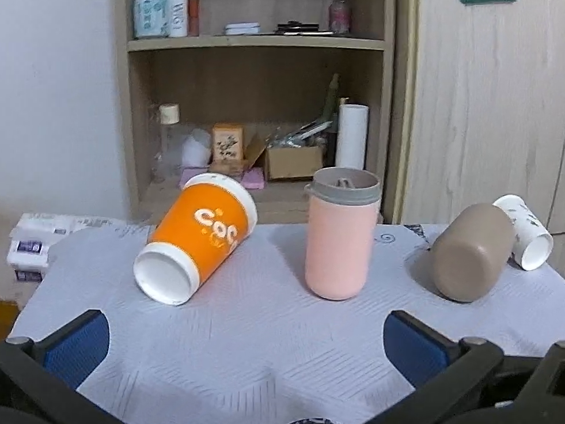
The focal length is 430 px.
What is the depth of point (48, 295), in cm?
39.5
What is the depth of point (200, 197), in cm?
43.2
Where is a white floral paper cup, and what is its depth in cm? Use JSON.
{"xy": [524, 230], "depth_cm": 42.5}
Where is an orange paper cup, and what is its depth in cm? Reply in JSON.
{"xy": [199, 243], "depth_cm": 38.8}
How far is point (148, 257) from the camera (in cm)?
37.3
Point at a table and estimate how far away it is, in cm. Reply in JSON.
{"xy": [254, 366], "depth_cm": 31.9}
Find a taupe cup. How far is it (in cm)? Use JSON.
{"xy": [473, 253], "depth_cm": 35.5}
